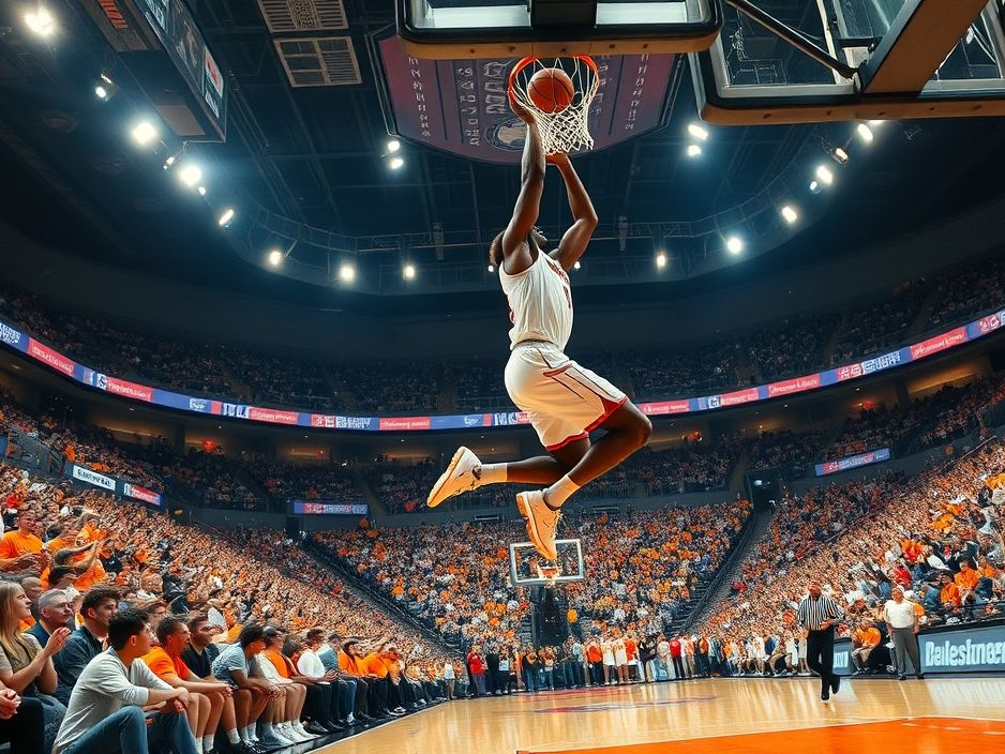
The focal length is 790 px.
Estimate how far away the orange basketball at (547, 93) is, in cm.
406.2
